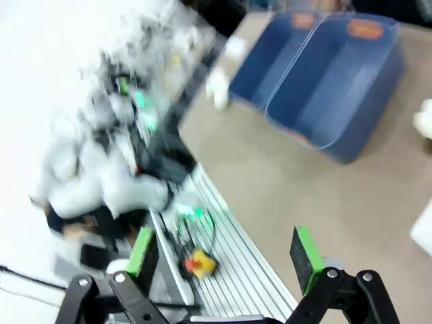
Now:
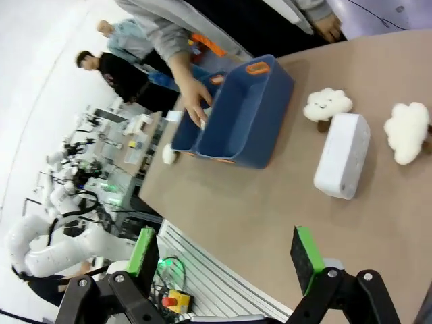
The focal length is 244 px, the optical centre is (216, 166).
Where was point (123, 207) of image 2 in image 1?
[158, 133]
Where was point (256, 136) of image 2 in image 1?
[354, 127]
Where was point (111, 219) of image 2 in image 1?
[144, 143]
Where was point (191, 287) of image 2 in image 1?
[218, 251]
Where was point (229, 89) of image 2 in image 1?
[319, 41]
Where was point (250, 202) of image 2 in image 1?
[320, 200]
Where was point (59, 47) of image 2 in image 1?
out of view
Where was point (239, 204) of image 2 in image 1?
[304, 196]
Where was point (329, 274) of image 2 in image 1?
on the gripper
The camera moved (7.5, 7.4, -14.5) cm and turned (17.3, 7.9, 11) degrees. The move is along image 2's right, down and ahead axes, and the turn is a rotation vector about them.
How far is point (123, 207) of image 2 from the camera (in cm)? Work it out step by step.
In image 1: (158, 133)
Lens distortion: too large to triangulate
Estimated depth ≈ 217.4 cm
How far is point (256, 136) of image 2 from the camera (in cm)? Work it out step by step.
In image 1: (354, 127)
Lens distortion: too large to triangulate
Estimated depth ≈ 51.2 cm
